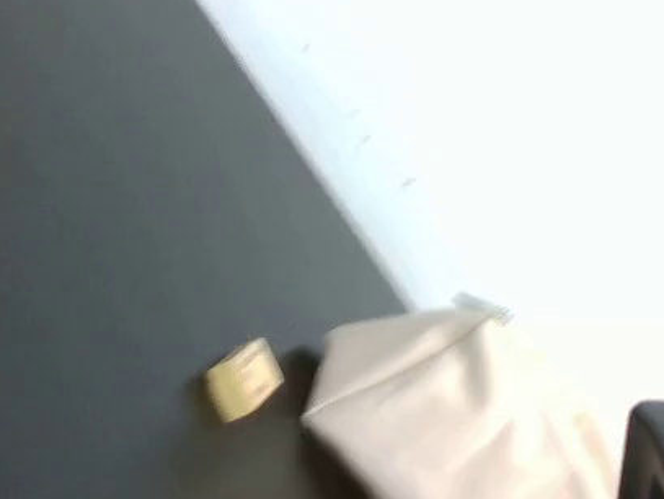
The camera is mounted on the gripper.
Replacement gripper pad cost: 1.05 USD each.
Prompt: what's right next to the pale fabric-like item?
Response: A small yellowish block is next to it.

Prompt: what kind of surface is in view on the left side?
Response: It's a plain, dark grey surface.

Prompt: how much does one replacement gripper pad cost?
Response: One replacement gripper pad costs 1.05 USD.

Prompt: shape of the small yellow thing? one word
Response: Cube

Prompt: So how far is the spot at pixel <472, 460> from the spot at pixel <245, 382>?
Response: approximately 14.5 cm

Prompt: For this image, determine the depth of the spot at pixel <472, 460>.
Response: approximately 47.6 cm

